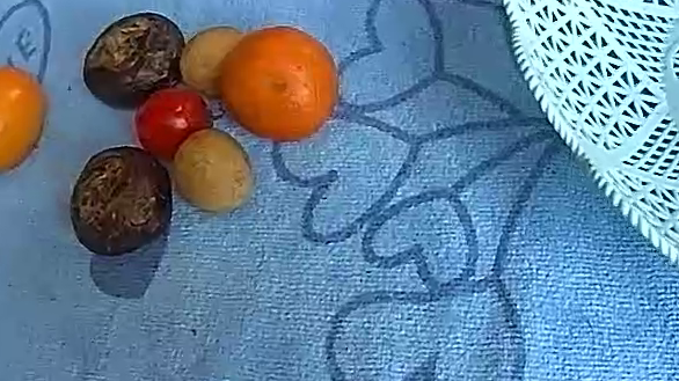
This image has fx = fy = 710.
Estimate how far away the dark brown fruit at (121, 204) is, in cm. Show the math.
Actual size ~ 3.7 cm
Edge pixels: (121, 147), (121, 254)
Size in pixels = 254 - 147 = 107 px
Depth = focal length * actual size / size in pixels = 710 * 3.7 / 107 = 24.6 cm
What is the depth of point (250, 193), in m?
0.243
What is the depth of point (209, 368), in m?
0.223
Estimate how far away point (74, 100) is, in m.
0.281
